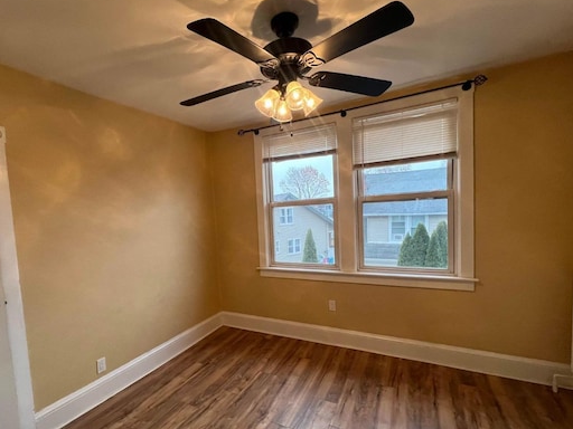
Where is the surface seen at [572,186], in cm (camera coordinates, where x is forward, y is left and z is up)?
(232, -202, 19)

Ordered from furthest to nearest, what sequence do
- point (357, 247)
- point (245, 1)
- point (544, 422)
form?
1. point (357, 247)
2. point (544, 422)
3. point (245, 1)

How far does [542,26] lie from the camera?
6.37 ft

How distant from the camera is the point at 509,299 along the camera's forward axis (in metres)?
2.48

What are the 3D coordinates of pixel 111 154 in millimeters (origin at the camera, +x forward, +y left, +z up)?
(2363, 1481, 498)

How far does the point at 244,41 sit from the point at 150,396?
2557 mm

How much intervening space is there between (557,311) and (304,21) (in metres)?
2.71

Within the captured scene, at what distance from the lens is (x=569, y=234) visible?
91.7 inches

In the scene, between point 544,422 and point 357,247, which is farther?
point 357,247

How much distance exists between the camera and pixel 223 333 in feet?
11.0

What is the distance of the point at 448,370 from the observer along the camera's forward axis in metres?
2.58

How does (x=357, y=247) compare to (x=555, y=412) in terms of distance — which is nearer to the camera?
(x=555, y=412)

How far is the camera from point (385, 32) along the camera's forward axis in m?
1.29

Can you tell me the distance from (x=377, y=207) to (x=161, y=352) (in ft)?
8.31

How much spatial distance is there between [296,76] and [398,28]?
0.53 meters

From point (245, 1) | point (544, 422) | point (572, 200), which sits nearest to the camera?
point (245, 1)

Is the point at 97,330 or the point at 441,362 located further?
the point at 441,362

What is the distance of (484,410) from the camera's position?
81.8 inches

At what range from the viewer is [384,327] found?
2851 mm

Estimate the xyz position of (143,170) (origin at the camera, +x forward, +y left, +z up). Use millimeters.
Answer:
(2648, 1345, 407)

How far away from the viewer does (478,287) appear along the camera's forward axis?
255 cm

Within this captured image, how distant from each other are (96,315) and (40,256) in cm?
64

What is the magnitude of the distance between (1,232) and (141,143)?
133 centimetres
